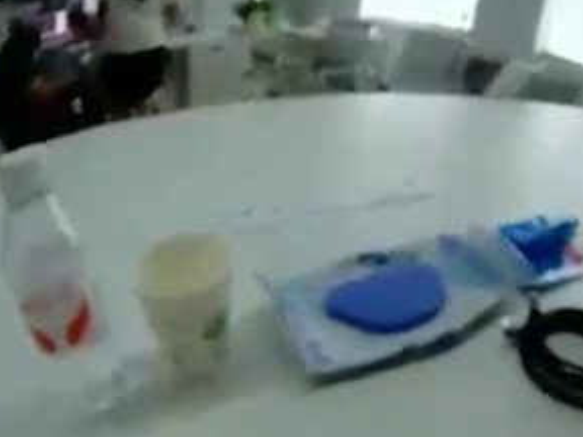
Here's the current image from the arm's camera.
distance from the spot at 92,423 to the spot at 375,318?
[A] 23 centimeters
[B] 11 centimeters
=> [A]
distance from the spot at 369,53 to the spot at 154,3?
[A] 266 centimeters
[B] 141 centimeters
[C] 500 centimeters
=> [B]
distance from the spot at 326,209 to the spot at 241,405?
[A] 188 centimeters
[B] 29 centimeters
[C] 54 centimeters
[D] 101 centimeters
=> [B]
